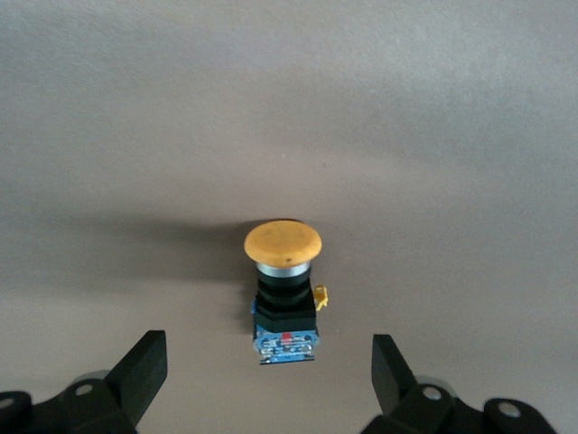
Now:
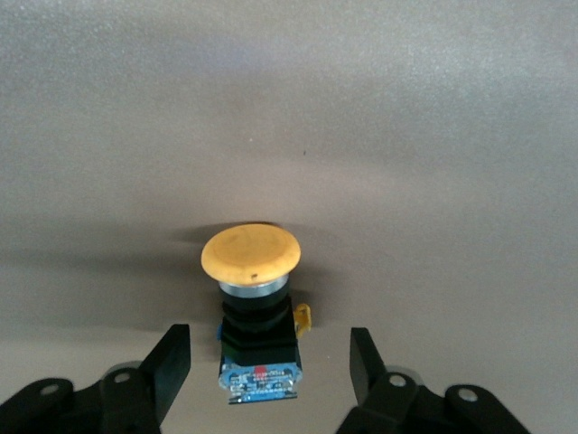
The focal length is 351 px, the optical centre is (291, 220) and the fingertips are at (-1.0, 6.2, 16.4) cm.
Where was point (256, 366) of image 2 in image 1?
[284, 333]
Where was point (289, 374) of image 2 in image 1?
[309, 340]
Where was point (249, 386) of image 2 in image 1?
[277, 349]
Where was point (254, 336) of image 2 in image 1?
[283, 308]
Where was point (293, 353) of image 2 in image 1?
[313, 323]
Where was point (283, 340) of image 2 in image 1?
[305, 312]
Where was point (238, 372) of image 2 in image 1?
[269, 337]
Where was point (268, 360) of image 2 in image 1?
[293, 328]
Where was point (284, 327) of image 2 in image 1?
[307, 302]
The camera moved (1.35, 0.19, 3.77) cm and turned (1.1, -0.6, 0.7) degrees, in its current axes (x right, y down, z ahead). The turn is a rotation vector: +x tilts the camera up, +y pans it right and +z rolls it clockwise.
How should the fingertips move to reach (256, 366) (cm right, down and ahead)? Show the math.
Same point in image 1: (284, 333)
Lens distortion: small
Without the rotation = (284, 333) rotated by (-1.1, 0.6, -0.7) degrees = (289, 341)
Disparity in x = 289 - 256 = 33 px
Pixels from centre = 289 - 291 = -2 px
Depth = (focal length * move right - pixels from centre * move ahead) / disparity = (351 * 1.35 - (-2) * 3.77) / 33 = (473.85 - (-7.54)) / 33 = 481.39 / 33 = 14.6 cm
Right of the camera = (x - centre x) * depth / focal length = (256 - 291) * 14.6 / 351 = -1.5 cm
Down from the camera = (y - centre y) * depth / focal length = (366 - 220) * 14.6 / 351 = 6.1 cm
From the fingertips = (right, down, depth) - fingertips = (-1.5, 6.1, 14.6) - (-1.0, 6.2, 16.4) = (-0.5, -0.1, -1.8) cm
Would closing now pinch that exact spot? yes
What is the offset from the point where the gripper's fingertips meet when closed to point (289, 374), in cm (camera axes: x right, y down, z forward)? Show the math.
Same point in image 1: (309, 340)
Lens distortion: small
Without the rotation = (309, 340) rotated by (-1.1, 0.6, -0.7) degrees = (314, 347)
Disparity in y = 347 - 374 = -27 px
Pixels from centre = 347 - 220 = 127 px
Depth = (focal length * move down - pixels from centre * move ahead) / disparity = (351 * 0.19 - 127 * 3.77) / (-27) = (66.69 - 478.79) / (-27) = -412.1 / (-27) = 15.3 cm
Right of the camera = (x - centre x) * depth / focal length = (289 - 291) * 15.3 / 351 = -0.1 cm
Down from the camera = (y - centre y) * depth / focal length = (374 - 220) * 15.3 / 351 = 6.7 cm
From the fingertips = (right, down, depth) - fingertips = (-0.1, 6.7, 15.3) - (-1.0, 6.2, 16.4) = (0.9, 0.5, -1.1) cm
Would closing now pinch that exact spot? yes
